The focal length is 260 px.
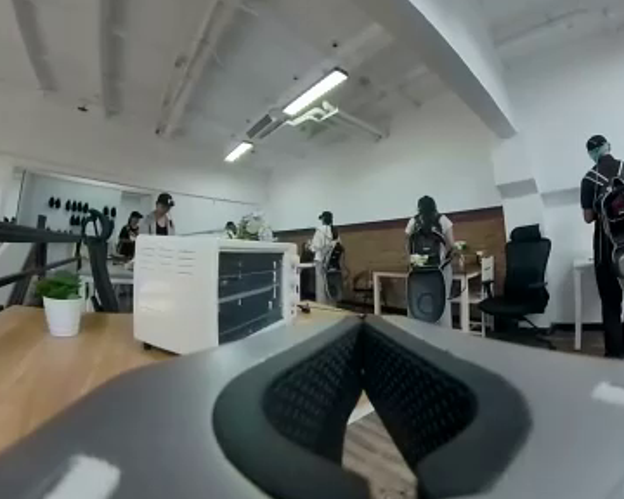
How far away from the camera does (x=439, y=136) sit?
3095mm

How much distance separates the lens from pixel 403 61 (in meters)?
2.576

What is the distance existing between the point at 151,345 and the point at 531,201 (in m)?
3.134

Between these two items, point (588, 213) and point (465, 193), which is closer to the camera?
point (588, 213)

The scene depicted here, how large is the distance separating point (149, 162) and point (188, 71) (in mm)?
2935

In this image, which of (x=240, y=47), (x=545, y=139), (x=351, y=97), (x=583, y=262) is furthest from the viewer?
(x=351, y=97)

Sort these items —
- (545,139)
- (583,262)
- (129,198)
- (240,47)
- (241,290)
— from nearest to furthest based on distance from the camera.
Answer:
(241,290) → (583,262) → (545,139) → (240,47) → (129,198)

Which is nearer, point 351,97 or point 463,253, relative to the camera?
point 463,253

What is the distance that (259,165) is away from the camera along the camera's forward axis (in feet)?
21.814

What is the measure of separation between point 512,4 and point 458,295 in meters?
3.200

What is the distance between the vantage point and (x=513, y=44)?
1720 millimetres

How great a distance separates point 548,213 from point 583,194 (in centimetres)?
100.8

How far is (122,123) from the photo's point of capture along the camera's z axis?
483.4 centimetres

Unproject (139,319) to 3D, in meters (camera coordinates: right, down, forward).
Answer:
(-0.418, 0.183, 0.609)

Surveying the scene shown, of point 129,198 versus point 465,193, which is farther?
point 129,198

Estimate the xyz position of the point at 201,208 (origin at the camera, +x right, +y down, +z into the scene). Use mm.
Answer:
(-2587, -875, 6001)

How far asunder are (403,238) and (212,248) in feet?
11.712

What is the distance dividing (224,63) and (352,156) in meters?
2.675

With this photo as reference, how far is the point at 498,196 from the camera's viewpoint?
2527mm

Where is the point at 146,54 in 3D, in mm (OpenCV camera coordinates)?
(-2627, -2688, 2962)

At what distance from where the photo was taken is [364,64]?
2756 mm

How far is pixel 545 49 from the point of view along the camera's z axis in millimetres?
1662

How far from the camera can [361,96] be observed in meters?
3.439
